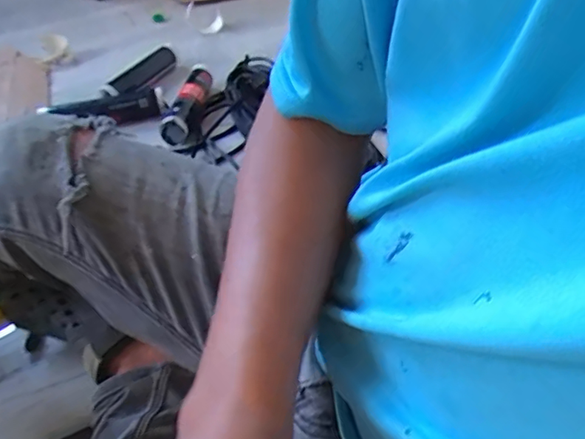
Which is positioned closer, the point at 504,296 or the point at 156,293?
the point at 504,296

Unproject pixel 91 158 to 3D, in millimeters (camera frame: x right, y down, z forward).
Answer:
(-169, -51, 441)

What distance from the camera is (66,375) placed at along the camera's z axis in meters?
0.56

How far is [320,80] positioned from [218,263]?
0.579 ft

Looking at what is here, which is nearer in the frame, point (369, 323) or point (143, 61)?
point (369, 323)

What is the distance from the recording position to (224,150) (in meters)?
0.87

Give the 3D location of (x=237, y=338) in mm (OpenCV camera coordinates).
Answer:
(-27, 58, 255)

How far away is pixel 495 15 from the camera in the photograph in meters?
0.19

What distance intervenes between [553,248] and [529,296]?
0.02 m

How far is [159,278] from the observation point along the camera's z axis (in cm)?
41.3

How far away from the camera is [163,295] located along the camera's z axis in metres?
0.41

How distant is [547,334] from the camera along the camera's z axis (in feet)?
0.60

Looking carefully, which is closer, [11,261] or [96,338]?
[11,261]

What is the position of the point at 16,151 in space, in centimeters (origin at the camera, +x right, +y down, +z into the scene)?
(-23.2, -5.7, 44.4)

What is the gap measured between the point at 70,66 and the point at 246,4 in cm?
47.5

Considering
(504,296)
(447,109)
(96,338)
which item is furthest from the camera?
(96,338)

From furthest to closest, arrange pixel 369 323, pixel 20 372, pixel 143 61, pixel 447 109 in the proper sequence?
pixel 143 61 > pixel 20 372 > pixel 369 323 > pixel 447 109

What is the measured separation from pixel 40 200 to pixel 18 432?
24.5 cm

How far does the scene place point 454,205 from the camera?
22.1cm

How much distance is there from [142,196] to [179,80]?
0.73 m

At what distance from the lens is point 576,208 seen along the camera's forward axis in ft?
0.57

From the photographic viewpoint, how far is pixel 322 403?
1.005 ft

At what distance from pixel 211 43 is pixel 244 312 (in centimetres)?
108.8
